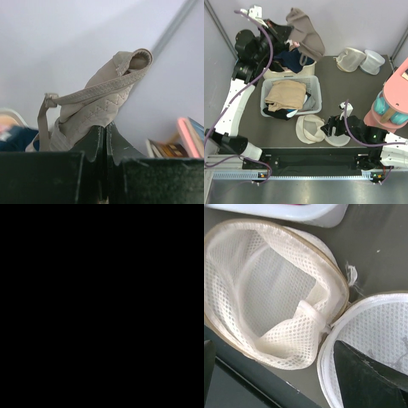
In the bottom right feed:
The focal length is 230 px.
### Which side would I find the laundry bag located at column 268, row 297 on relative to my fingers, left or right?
Left.

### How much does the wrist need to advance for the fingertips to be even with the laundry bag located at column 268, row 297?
12.1 centimeters.

